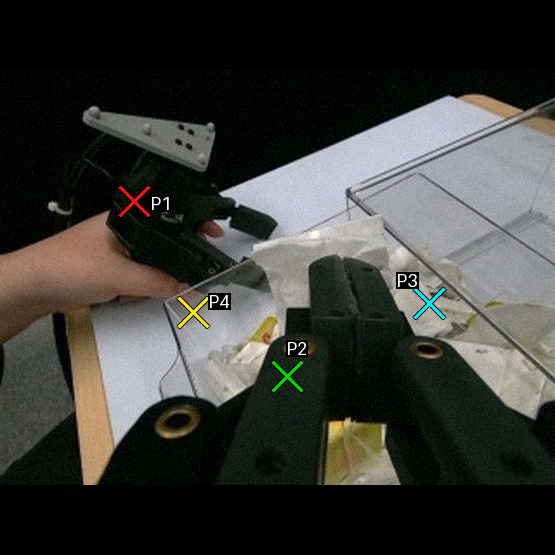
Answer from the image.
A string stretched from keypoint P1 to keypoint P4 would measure 10.1 centimetres.
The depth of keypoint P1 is 26.9 centimetres.
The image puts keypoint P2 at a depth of 6.5 centimetres.
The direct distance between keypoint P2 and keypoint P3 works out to 15.4 centimetres.
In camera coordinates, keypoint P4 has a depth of 21.9 centimetres.
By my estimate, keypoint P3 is 19.6 centimetres from the camera.
